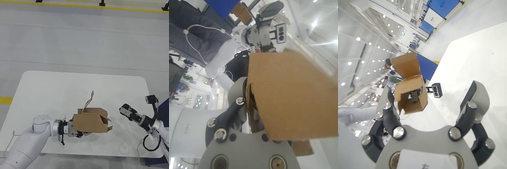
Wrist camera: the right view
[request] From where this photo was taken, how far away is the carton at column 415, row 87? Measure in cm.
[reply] ~20.8 cm
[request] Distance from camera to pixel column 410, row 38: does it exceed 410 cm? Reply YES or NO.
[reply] YES
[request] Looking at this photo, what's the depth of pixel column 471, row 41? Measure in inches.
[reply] ~19.2 in
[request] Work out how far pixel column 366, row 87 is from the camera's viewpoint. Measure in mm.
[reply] ~5876 mm
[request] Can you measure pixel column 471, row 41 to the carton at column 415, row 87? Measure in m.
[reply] ~0.545 m
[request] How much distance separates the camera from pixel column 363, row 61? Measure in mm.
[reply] ~5147 mm
